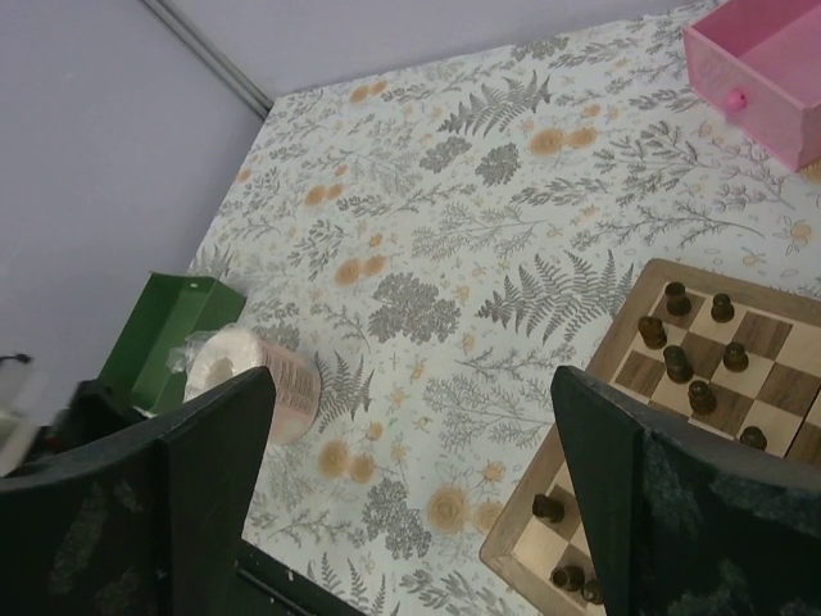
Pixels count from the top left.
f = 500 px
gripper to the dark pawn seen at (651, 327): go left or go right?
a: right
b: left
a
how far is the hand from the board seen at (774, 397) at the finger tips
a: 0.178m
b: 0.313m
b
Looking down the gripper's axis, how far ahead of the tips is the dark pawn seen at (651, 327)?
a: 0.343m
b: 0.152m
c: 0.229m
b
